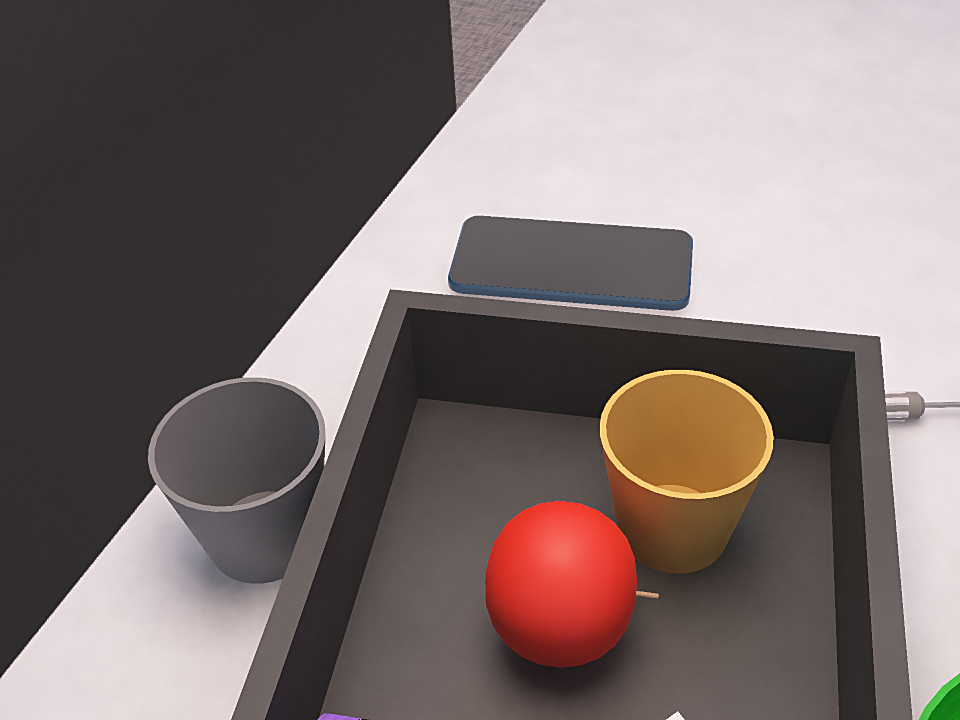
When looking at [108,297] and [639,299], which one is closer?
[639,299]

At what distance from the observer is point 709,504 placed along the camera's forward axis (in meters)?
0.508

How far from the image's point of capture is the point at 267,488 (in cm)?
61.0

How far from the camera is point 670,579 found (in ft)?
1.846

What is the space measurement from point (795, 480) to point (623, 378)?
107 millimetres

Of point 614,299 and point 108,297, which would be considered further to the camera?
point 108,297

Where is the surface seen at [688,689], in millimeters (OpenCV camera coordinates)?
(97, 153, 520)

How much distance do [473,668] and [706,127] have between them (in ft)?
1.585

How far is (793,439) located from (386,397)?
0.228 m

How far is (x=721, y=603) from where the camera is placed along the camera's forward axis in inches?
21.71

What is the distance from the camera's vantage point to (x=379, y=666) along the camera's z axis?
0.535m

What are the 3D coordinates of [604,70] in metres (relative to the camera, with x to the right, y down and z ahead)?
(0.101, -0.235, 0.911)

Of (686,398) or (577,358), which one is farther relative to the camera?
(577,358)

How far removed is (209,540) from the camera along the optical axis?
1.776 feet

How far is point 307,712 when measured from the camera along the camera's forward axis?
49.8 centimetres

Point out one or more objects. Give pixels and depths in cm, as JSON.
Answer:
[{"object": "cup", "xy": [239, 466], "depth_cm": 59.8}]

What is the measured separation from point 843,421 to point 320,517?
273 millimetres

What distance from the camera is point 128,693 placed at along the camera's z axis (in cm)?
53.4
